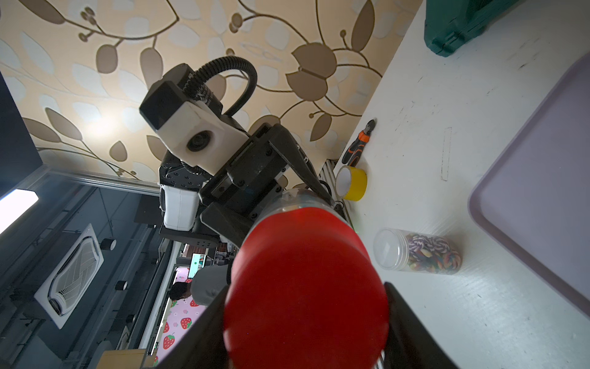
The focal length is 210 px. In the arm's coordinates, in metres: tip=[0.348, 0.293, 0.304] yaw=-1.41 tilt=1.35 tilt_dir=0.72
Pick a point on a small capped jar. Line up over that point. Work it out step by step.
Small capped jar: at (421, 252)
Spot straight below the gripper: (587, 303)
Error right in the picture ≈ -0.104 m
Error up in the picture ≈ 0.056 m
Picture right, in the arm's axes = (cos(yaw), sin(yaw)) = (cos(-1.41), sin(-1.41)) = (0.160, -0.987)
Picture up, in the arm's axes = (-sin(yaw), cos(yaw)) = (0.987, 0.160)
Move = error right × picture right + error up × picture up = -0.104 × (0.160, -0.987) + 0.056 × (0.987, 0.160) = (0.039, 0.112) m
New position = tip + move = (0.348, 0.293) + (0.039, 0.112) = (0.387, 0.405) m
Distance to move = √(0.039² + 0.112²) = 0.119 m
Lined up to begin with (within 0.02 m)? 0.119 ≥ 0.02, so no
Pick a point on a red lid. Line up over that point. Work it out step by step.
Red lid: at (307, 281)
Spot straight below the gripper: (587, 303)
Error right in the picture ≈ 0.029 m, after correcting for the viewing angle (in raw pixels, the point is left of the landing spot)
Error up in the picture ≈ 0.004 m
Picture right, in the arm's axes = (cos(yaw), sin(yaw)) = (cos(-1.41), sin(-1.41)) = (0.160, -0.987)
Picture up, in the arm's axes = (-sin(yaw), cos(yaw)) = (0.987, 0.160)
Move = error right × picture right + error up × picture up = 0.029 × (0.160, -0.987) + 0.004 × (0.987, 0.160) = (0.009, -0.028) m
New position = tip + move = (0.348, 0.293) + (0.009, -0.028) = (0.357, 0.265) m
Distance to move = √(0.009² + (-0.028)²) = 0.029 m
Lined up to begin with (within 0.02 m)? 0.029 ≥ 0.02, so no
